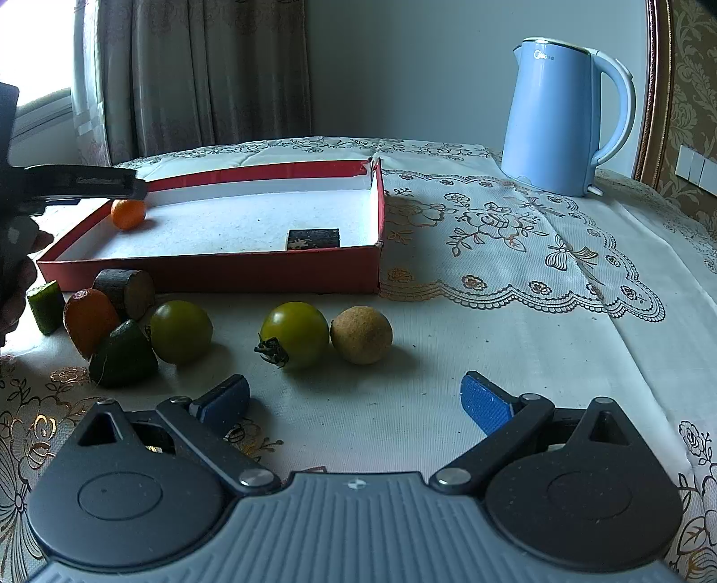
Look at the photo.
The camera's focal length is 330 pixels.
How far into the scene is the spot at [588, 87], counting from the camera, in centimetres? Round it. About 31 centimetres.
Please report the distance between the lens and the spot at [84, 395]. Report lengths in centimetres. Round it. About 14 centimetres.
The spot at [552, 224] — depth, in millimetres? About 308 millimetres.
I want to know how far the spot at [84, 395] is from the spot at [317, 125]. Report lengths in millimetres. About 1377 millimetres.
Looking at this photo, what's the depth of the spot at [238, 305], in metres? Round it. About 0.21 metres.
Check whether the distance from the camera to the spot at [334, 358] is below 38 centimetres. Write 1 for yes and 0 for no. 1
